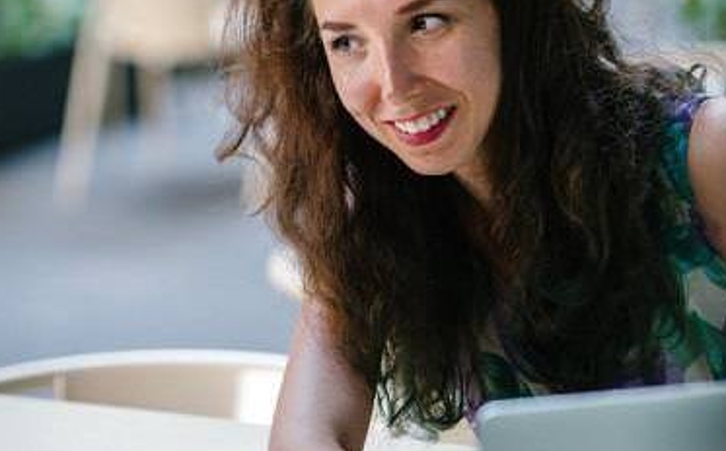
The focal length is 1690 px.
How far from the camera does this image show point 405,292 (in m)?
1.40

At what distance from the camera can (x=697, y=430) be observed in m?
0.73

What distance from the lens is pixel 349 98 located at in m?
1.30

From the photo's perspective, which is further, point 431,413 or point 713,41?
point 713,41

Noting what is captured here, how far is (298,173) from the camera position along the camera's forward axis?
1.45 meters

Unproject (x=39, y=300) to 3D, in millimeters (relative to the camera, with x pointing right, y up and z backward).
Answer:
(-857, -199, -4455)

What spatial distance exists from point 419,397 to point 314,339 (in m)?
0.10

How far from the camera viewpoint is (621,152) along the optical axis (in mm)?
1377

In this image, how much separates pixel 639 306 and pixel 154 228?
3933mm

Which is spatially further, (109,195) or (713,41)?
(109,195)

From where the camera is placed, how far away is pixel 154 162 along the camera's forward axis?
6016 mm

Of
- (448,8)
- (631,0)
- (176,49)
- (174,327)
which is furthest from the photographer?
(631,0)

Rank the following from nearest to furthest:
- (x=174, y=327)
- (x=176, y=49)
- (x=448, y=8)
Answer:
(x=448, y=8) → (x=174, y=327) → (x=176, y=49)

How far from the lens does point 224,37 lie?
1595 millimetres

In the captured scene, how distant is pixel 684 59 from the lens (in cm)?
153

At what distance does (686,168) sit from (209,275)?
11.3 ft

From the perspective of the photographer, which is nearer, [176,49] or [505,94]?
[505,94]

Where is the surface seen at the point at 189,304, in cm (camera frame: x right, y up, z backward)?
(-46, -21, -446)

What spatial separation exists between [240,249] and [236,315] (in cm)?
67

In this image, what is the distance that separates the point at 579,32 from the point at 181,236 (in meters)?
3.79

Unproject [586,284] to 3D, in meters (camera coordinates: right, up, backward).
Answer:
(0.18, -0.05, -1.34)

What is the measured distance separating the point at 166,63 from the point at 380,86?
17.4ft

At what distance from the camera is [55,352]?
13.2ft
